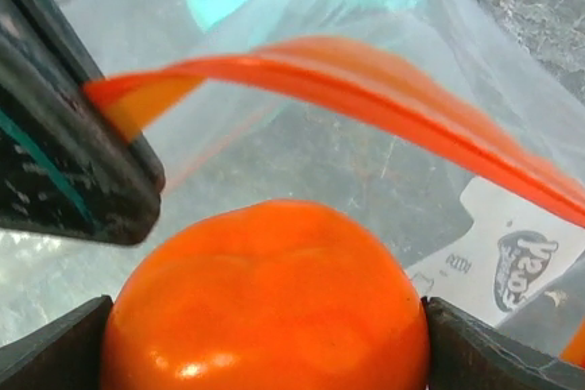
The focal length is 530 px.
Operator: Can you tell me the distance from the gripper's fingers to the orange round fruit seen at (x=266, y=358) (cm)?
Robot: about 4.3 cm
